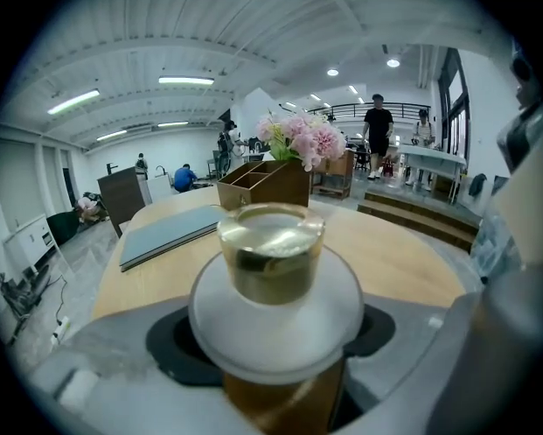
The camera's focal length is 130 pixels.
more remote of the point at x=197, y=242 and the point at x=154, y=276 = point at x=197, y=242
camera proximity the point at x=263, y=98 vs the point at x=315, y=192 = point at x=315, y=192
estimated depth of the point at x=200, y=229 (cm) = 21.9
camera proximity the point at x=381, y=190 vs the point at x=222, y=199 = point at x=222, y=199
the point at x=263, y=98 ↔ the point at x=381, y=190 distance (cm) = 456.1
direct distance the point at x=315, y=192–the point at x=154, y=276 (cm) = 228.5
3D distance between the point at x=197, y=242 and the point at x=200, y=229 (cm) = 2.7
